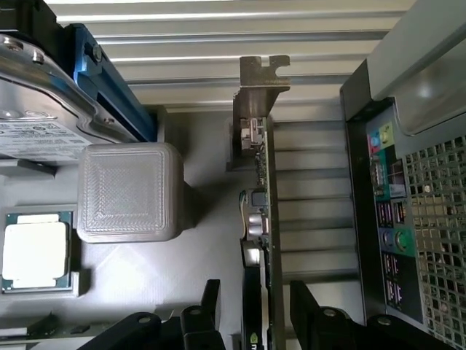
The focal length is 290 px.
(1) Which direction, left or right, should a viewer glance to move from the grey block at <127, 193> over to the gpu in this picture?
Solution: Right.
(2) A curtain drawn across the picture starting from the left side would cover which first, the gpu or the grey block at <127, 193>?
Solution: The grey block.
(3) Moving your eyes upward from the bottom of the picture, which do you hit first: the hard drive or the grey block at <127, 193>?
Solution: The grey block.
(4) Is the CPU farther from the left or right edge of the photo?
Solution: Right.
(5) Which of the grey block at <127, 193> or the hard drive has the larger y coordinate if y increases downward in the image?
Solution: The grey block.
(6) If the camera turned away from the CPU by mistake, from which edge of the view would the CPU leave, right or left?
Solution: Left.
